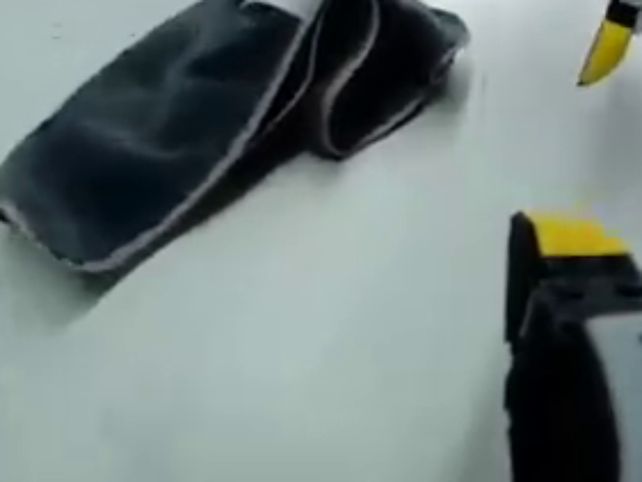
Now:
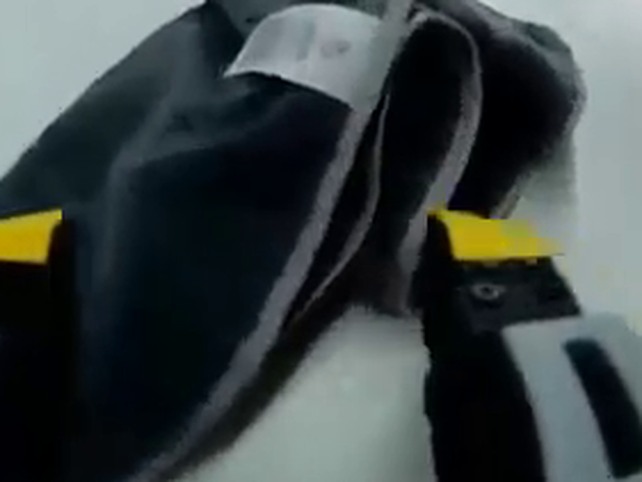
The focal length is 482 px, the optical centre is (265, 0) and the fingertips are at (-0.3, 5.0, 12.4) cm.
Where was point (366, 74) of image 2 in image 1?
[310, 4]
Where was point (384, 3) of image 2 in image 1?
out of view
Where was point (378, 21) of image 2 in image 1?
out of view
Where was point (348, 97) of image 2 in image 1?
[301, 14]
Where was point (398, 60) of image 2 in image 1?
[328, 1]
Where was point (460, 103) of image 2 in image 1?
[364, 32]
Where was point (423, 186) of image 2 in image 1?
[337, 69]
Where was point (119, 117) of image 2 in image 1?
[173, 46]
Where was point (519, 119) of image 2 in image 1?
[408, 55]
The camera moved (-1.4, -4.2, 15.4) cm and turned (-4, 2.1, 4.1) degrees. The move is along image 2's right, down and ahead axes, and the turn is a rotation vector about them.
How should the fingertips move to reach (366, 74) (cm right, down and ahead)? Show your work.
Match in image 1: (310, 4)
Lens distortion: small
With the camera's turn undone = (310, 4) rotated by (4, -2.1, -4.1) degrees = (291, -32)
Shift in y = -32 - 74 = -106 px
Pixels from centre = -32 - 0 = -32 px
Depth = (focal length · move down - pixels from centre · move ahead) / shift = (482 · (-4.2) - (-32) · 15.4) / (-106) = (-2024.4 - (-492.8)) / (-106) = -1531.6 / (-106) = 14.4 cm
Right of the camera = (x - centre x) · depth / focal length = (366 - 265) · 14.4 / 482 = 3.0 cm
Down from the camera = (y - centre y) · depth / focal length = (74 - 0) · 14.4 / 482 = 2.2 cm
Offset = (right, down, depth) - fingertips = (3.0, 2.2, 14.4) - (-0.3, 5.0, 12.4) = (3.3, -2.8, 2.0) cm
Between the fingers? no
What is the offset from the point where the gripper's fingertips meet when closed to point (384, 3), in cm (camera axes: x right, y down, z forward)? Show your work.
Match in image 1: out of view, so can't triangulate
Depth ≈ 15.9 cm
Right of the camera = (x - centre x) · depth / focal length = (384 - 265) · 15.9 / 482 = 3.9 cm
Down from the camera = (y - centre y) · depth / focal length = (3 - 0) · 15.9 / 482 = 0.1 cm
Offset = (right, down, depth) - fingertips = (3.9, 0.1, 15.9) - (-0.3, 5.0, 12.4) = (4.2, -4.9, 3.5) cm
Between the fingers? no
